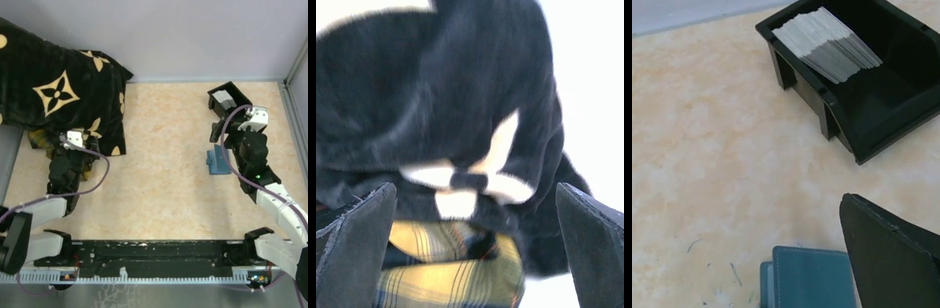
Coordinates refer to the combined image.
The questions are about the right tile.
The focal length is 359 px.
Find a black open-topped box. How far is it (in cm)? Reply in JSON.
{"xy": [891, 90], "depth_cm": 39.3}
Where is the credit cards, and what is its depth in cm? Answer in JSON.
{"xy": [829, 44], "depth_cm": 36.0}
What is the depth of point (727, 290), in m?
0.332
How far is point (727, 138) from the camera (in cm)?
42.1
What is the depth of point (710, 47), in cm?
51.0
